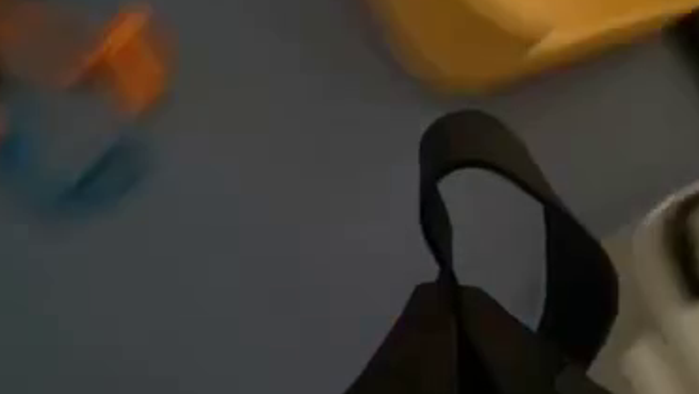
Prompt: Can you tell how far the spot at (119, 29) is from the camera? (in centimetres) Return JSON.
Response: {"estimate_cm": 24.6}

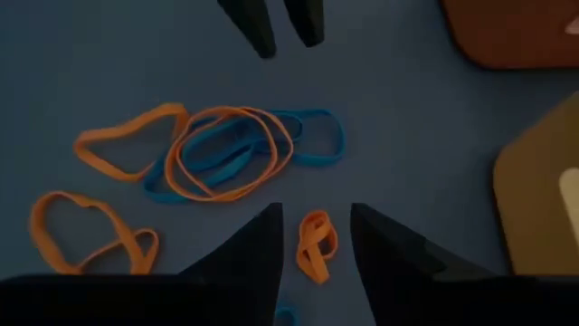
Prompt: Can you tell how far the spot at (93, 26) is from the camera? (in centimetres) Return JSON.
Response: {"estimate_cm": 20.4}

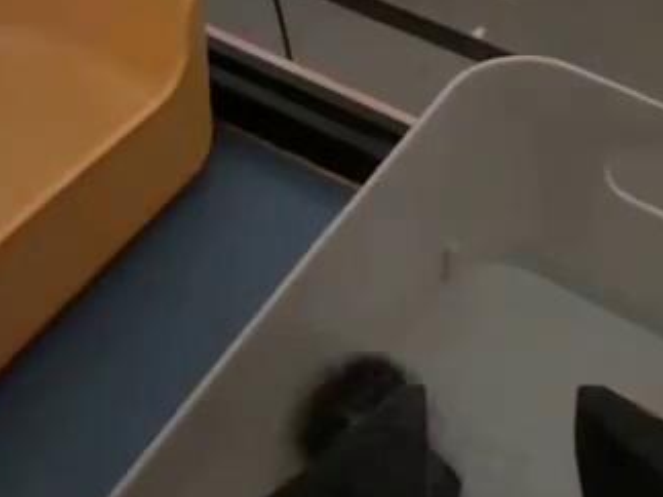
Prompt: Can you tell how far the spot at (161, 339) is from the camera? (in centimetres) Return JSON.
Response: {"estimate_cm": 21.7}

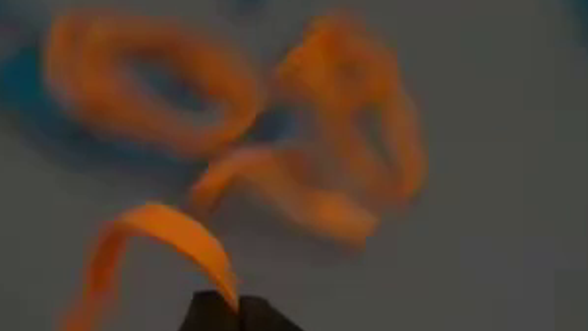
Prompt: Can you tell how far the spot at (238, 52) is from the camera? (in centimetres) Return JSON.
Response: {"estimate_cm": 25.5}

